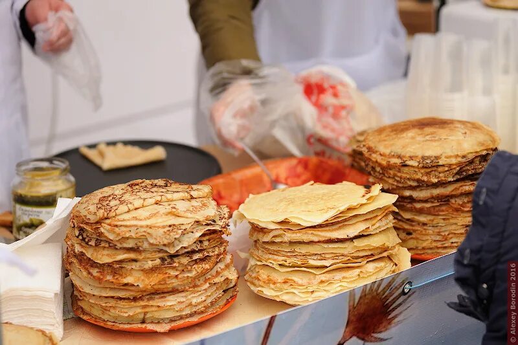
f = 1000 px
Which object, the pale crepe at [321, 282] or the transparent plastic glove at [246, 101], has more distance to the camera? The transparent plastic glove
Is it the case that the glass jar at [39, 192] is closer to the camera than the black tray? Yep
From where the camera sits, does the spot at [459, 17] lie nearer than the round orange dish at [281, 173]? Nope
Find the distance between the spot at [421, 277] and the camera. 1.32 m
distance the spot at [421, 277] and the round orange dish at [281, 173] 0.45 m
